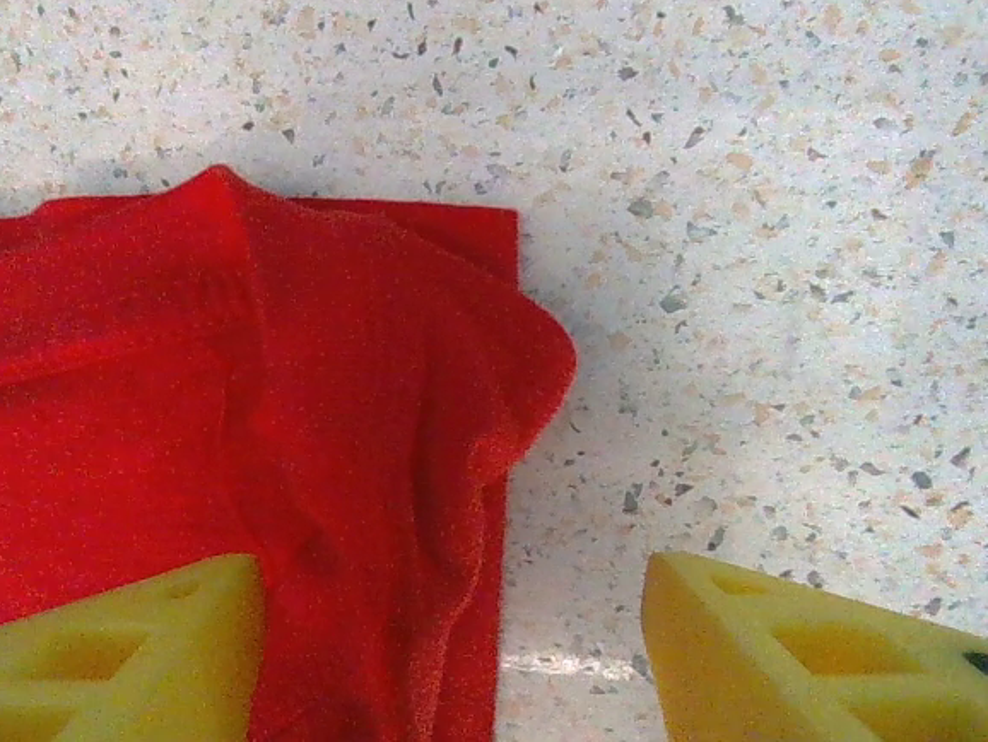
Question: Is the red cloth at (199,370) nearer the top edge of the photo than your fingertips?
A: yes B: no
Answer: A

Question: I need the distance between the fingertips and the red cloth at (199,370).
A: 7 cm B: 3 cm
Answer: A

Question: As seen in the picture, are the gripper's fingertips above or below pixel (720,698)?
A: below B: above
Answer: B

